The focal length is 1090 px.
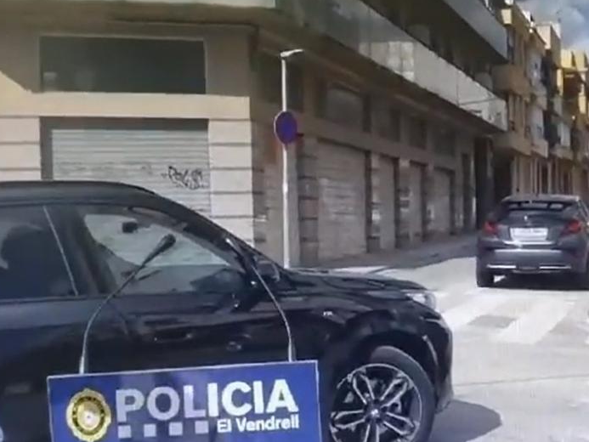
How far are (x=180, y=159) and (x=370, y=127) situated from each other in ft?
31.2

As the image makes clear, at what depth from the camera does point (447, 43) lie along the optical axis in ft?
127

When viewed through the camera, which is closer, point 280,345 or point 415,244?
point 280,345

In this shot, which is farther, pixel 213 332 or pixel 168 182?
pixel 168 182

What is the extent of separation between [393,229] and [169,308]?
84.6 feet

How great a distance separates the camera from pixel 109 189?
15.9 ft

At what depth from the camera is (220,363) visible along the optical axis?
15.9 ft

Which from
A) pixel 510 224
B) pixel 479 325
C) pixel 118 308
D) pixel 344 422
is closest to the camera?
pixel 118 308

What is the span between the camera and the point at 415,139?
110 ft

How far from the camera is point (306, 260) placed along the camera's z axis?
2301cm

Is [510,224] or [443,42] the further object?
[443,42]

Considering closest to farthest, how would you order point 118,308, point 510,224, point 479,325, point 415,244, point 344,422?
point 118,308
point 344,422
point 479,325
point 510,224
point 415,244

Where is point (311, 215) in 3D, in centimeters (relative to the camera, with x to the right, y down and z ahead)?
(37, -12, 2353)

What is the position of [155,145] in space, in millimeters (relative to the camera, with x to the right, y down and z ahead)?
(-2499, -1356, 19633)

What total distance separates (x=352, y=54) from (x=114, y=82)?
19.9ft

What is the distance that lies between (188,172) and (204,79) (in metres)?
1.72

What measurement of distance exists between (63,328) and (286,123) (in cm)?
1396

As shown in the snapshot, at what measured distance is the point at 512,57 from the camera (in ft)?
164

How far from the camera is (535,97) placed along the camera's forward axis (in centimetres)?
5678

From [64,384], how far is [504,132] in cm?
4391

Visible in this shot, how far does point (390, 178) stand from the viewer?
100 ft

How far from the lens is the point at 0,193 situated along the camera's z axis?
462 centimetres

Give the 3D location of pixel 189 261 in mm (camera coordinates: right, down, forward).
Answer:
(-484, 185, 4985)
